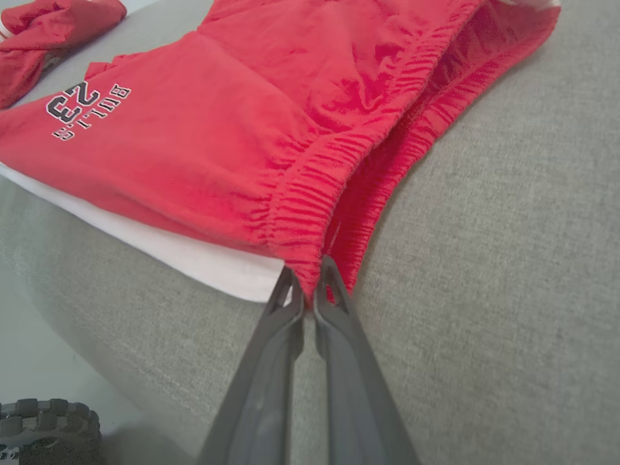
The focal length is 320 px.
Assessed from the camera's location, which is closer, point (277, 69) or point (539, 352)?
point (539, 352)

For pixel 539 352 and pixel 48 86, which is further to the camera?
pixel 48 86

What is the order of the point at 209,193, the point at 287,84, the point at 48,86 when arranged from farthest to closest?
the point at 48,86 > the point at 287,84 > the point at 209,193

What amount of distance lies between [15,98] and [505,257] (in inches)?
20.49

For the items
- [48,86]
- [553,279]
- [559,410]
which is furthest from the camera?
[48,86]

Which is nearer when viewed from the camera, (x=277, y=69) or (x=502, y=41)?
(x=502, y=41)

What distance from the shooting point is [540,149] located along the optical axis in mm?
136

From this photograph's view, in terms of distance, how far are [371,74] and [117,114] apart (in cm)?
15.7

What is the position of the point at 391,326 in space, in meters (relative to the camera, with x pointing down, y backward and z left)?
(0.036, -0.116, -0.031)

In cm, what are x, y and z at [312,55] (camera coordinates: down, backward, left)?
(-10.0, -18.5, -0.2)

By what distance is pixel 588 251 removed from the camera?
0.351ft

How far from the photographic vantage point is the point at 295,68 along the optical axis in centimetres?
18.5

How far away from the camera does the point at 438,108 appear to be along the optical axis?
0.497 feet

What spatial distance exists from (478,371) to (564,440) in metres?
0.029

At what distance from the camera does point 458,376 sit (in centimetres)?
10.0

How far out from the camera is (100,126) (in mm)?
201

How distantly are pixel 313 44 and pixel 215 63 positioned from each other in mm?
62

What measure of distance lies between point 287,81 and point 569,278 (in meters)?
0.163

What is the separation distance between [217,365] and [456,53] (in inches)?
7.30

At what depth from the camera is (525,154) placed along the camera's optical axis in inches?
5.37

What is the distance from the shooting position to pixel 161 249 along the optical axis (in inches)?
6.21

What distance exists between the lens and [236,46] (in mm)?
216

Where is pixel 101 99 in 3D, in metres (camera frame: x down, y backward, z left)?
(-0.090, -0.221, 0.140)
